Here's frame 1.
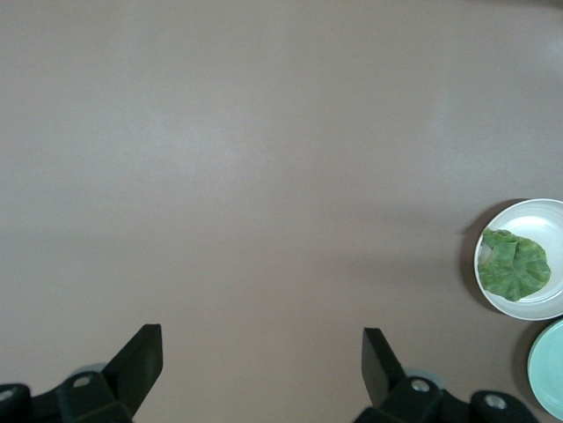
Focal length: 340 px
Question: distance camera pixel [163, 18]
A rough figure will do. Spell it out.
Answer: five hundred forty-nine millimetres

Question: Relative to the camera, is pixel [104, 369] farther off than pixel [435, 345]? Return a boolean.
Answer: false

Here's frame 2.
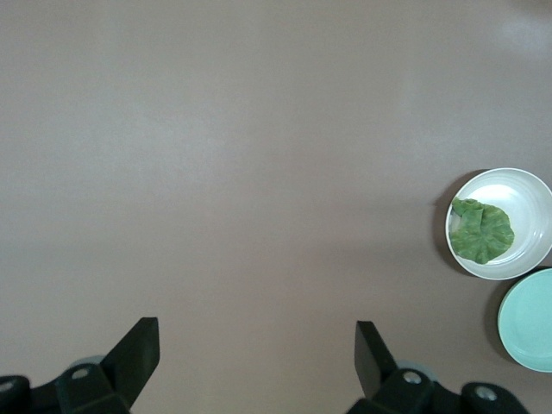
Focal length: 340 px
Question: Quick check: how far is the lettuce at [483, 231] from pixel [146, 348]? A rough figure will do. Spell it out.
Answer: six hundred eleven millimetres

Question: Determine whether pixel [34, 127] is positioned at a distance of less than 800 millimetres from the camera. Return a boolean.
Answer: true

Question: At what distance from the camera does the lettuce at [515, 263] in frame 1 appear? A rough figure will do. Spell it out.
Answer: five hundred forty-eight millimetres

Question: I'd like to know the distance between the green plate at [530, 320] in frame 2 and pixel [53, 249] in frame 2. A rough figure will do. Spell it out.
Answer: eight hundred ninety-one millimetres

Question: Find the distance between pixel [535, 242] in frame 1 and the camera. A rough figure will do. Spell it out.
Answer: five hundred forty-two millimetres

